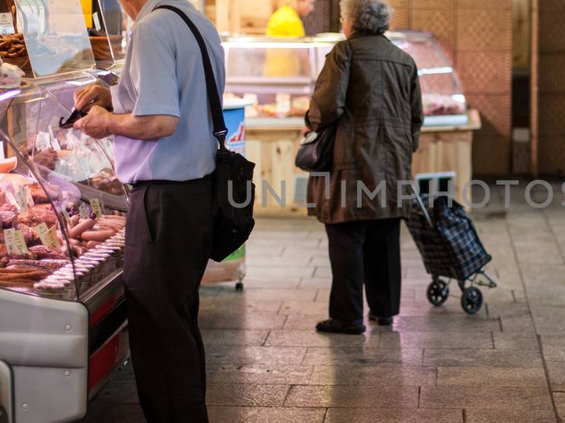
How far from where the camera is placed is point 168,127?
422 centimetres

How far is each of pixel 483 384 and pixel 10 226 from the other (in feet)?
7.58

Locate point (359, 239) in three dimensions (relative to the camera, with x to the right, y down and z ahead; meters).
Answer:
(0.41, 0.15, 6.70)

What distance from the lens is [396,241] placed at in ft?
22.5

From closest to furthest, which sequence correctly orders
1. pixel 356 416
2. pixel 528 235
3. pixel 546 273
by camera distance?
pixel 356 416 < pixel 546 273 < pixel 528 235

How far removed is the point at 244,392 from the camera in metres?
5.67

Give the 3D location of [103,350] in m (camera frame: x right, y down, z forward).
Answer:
(-0.62, 0.49, 4.53)

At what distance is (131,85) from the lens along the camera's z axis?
14.3 ft

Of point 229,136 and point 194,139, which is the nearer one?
point 194,139

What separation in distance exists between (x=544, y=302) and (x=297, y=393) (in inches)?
91.5

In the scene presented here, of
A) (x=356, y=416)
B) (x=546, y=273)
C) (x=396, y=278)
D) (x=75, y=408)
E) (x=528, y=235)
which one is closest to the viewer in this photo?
(x=75, y=408)

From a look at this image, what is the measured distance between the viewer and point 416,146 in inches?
268

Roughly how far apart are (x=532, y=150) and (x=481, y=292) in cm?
590

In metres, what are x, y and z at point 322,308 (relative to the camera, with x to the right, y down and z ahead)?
(0.23, 0.56, 7.35)

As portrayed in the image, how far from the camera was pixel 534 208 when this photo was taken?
1124cm

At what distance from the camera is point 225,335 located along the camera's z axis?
6.70m

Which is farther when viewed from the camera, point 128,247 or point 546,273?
point 546,273

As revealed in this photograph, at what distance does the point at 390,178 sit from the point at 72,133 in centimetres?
176

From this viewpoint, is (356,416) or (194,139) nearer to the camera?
(194,139)

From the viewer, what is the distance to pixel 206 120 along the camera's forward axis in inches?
173

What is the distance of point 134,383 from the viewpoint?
5750 mm

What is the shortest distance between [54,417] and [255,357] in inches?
84.6

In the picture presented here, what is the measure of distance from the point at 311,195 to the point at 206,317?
940mm
